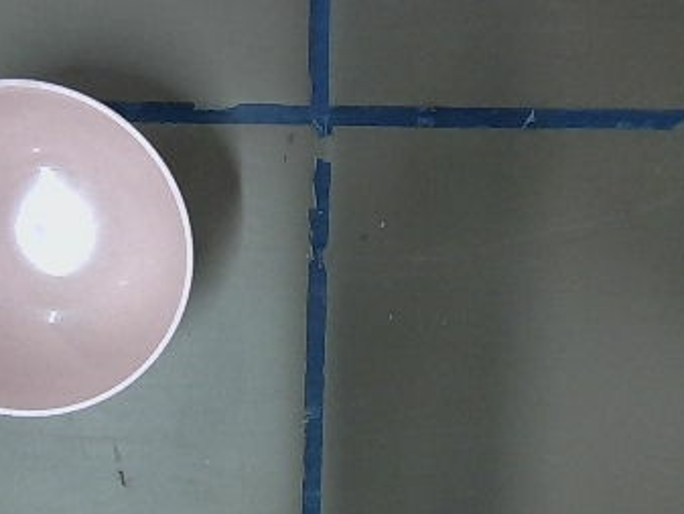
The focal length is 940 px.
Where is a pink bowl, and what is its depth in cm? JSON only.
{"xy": [23, 240], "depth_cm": 47.5}
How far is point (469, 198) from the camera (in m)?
0.477
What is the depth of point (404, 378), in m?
0.496
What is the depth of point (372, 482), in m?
0.508
